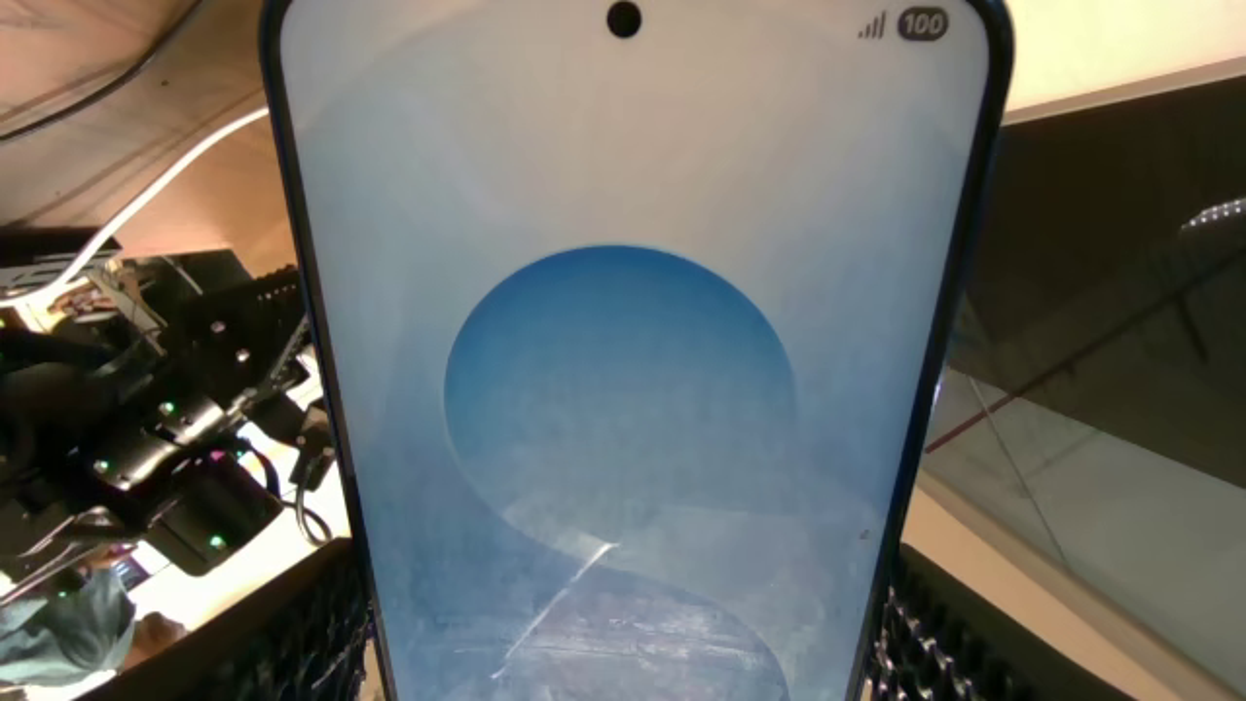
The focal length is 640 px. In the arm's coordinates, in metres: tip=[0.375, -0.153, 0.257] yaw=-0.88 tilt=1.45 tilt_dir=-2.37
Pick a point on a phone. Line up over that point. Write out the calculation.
Phone: pixel (633, 193)
Going straight down, the gripper lands at: (585, 530)
Offset right in the image ≈ 0.033 m
Offset up in the image ≈ 0.002 m
Image right, in the arm's axes = (cos(yaw), sin(yaw)) = (cos(-0.88), sin(-0.88)) = (0.637, -0.771)
Image up, in the arm's axes = (-sin(yaw), cos(yaw)) = (0.771, 0.637)
Move = offset right × image right + offset up × image up = 0.033 × (0.637, -0.771) + 0.002 × (0.771, 0.637) = (0.023, -0.024) m
New position = tip + move = (0.375, -0.153) + (0.023, -0.024) = (0.398, -0.177) m
Distance to move = √(0.023² + (-0.024)²) = 0.033 m
Lined up before moving (within 0.02 m)? 0.033 ≥ 0.02, so no
